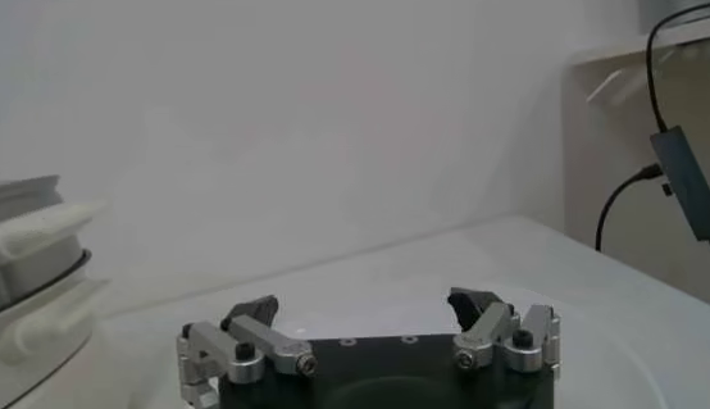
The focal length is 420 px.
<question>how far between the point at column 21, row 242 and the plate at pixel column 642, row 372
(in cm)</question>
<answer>38.1</answer>
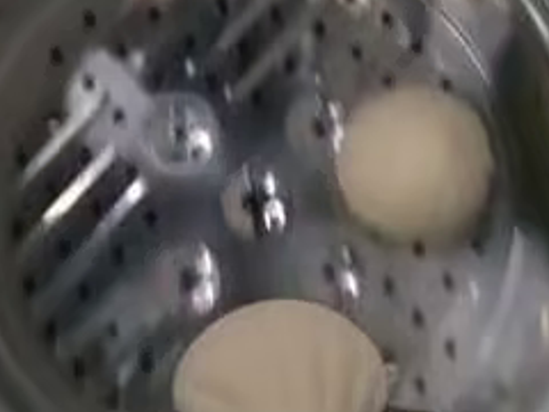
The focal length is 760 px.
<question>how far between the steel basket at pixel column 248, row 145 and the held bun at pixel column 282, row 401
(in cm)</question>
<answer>18.3</answer>
